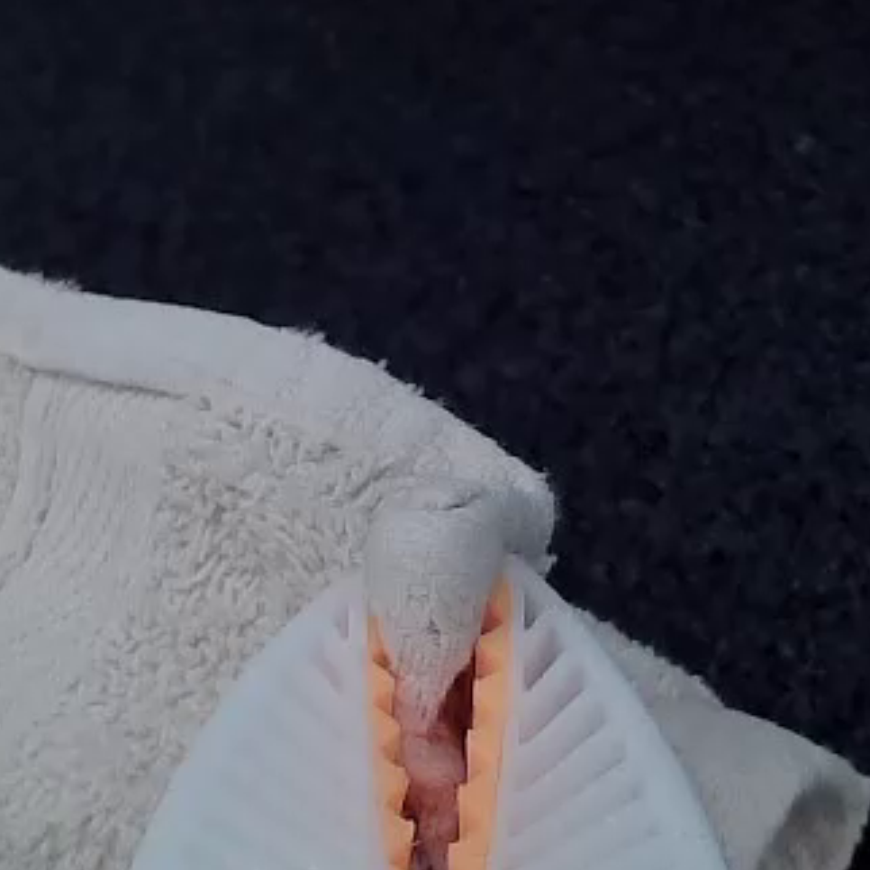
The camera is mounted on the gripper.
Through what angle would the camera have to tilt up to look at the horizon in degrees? 53°.
